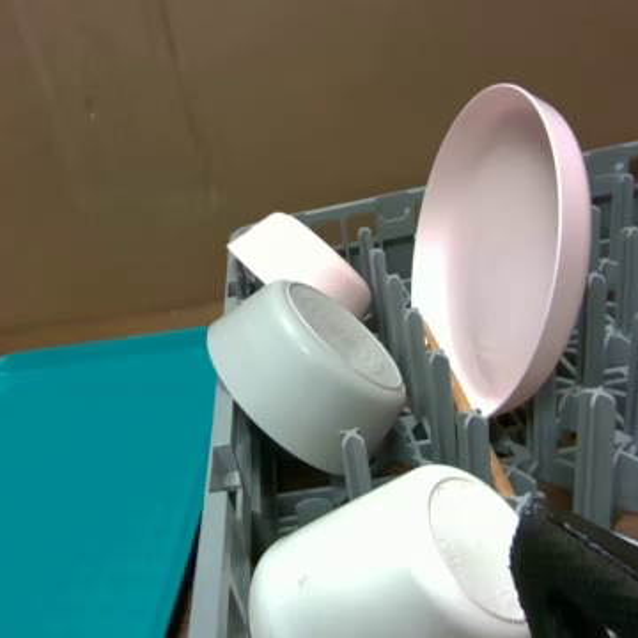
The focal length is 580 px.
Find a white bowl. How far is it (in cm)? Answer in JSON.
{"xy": [305, 365], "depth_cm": 27.2}
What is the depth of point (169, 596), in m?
0.31
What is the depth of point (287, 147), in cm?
57.9
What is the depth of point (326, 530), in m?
0.20
